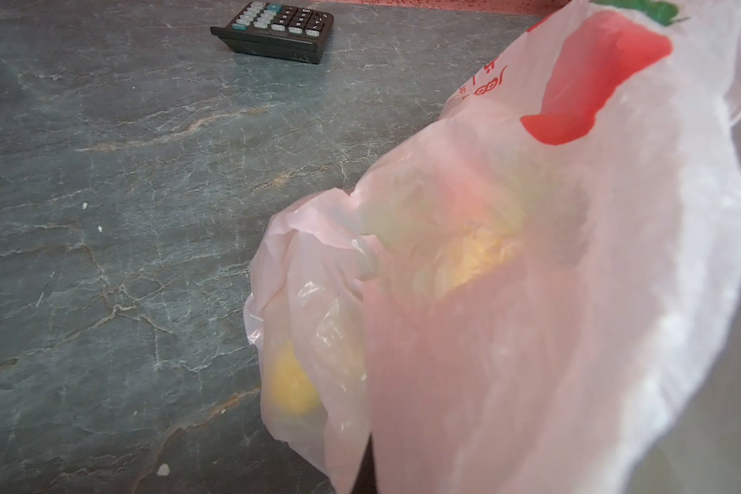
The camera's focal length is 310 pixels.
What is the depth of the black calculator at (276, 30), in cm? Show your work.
Physical size ≈ 11.8 cm
Edge pixels: (228, 23), (327, 38)
Apparent size = √((327 − 228)² + (38 − 23)²) = 100 px
Distance = focal length × physical size / apparent size = 310 × 11.8 / 100 = 36.6 cm
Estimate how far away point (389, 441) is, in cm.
7.1
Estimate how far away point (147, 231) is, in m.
0.261
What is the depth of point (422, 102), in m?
0.399
